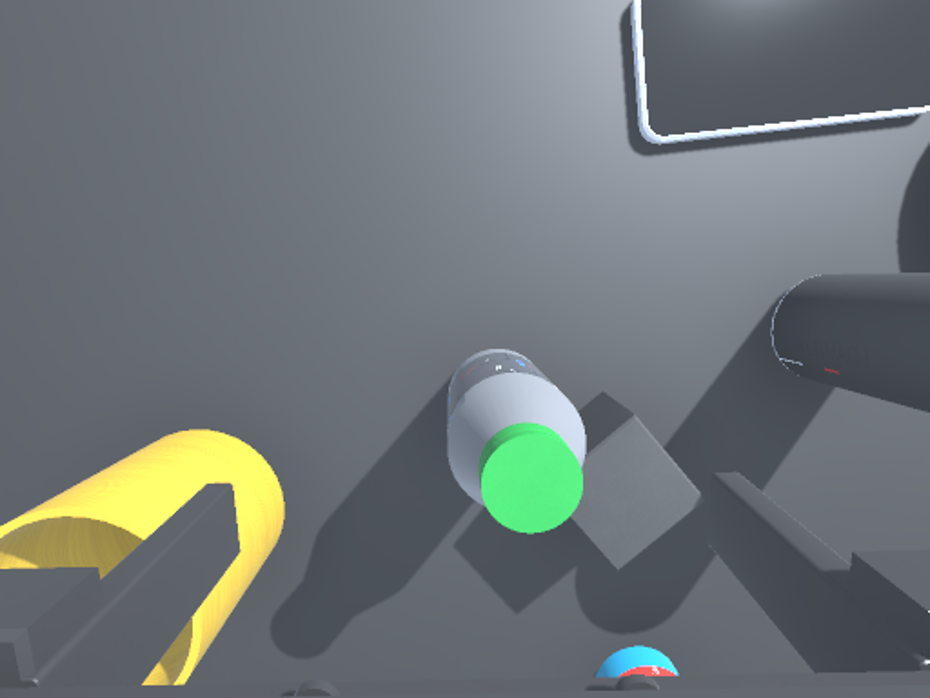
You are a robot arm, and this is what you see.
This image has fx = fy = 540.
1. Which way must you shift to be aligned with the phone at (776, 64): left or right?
right
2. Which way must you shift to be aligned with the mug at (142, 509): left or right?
left
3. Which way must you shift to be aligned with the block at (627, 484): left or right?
right
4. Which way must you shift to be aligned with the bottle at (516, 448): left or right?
right
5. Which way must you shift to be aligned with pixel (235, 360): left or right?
left
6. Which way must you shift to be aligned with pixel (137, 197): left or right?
left
